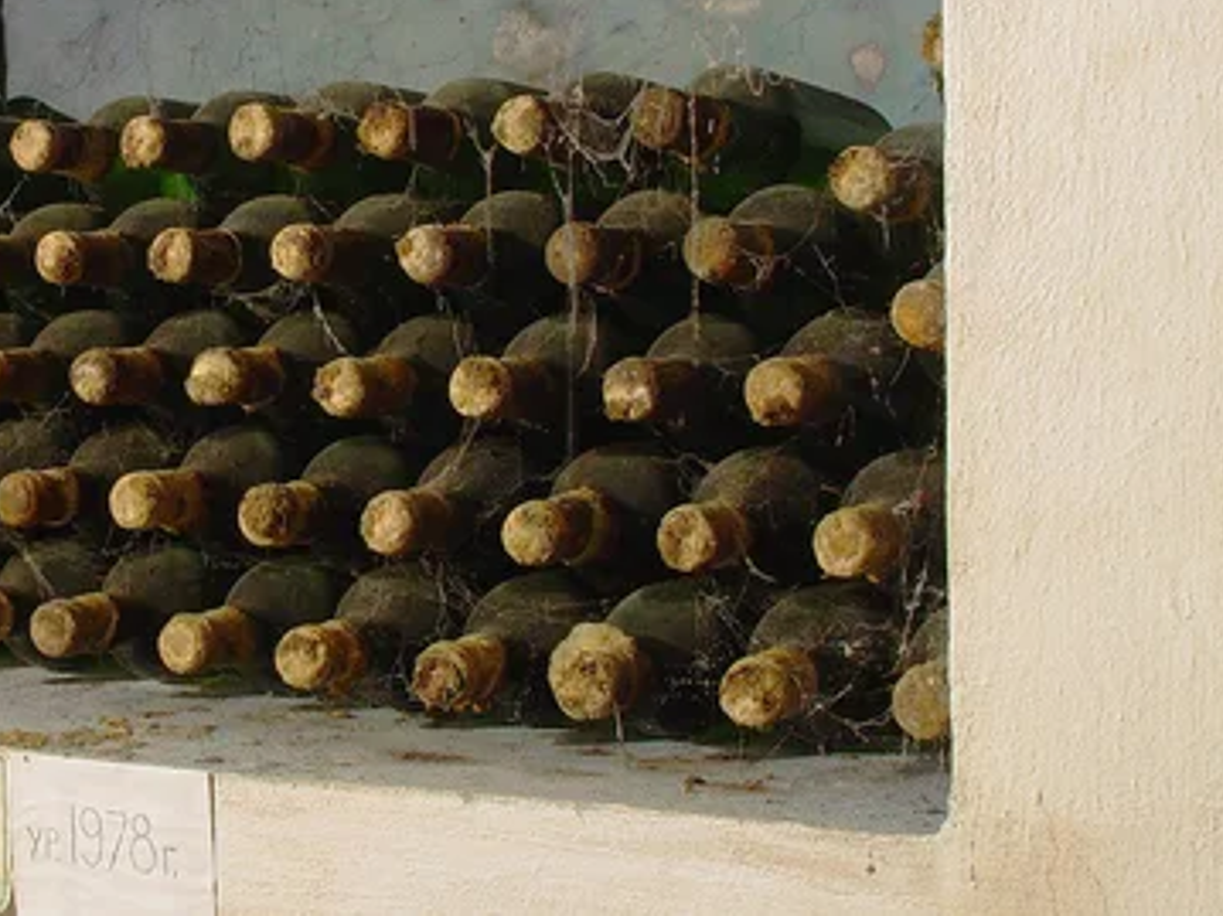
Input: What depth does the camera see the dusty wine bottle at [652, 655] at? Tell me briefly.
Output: The camera is 5.8 ft from the dusty wine bottle at [652, 655].
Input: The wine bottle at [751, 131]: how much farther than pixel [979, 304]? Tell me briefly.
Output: Just about 1.3 ft.
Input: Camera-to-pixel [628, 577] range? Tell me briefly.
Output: Roughly 6.1 ft from the viewpoint.
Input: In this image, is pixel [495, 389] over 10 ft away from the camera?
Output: No
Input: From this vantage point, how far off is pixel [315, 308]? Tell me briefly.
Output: Somewhere near 6.7 ft.
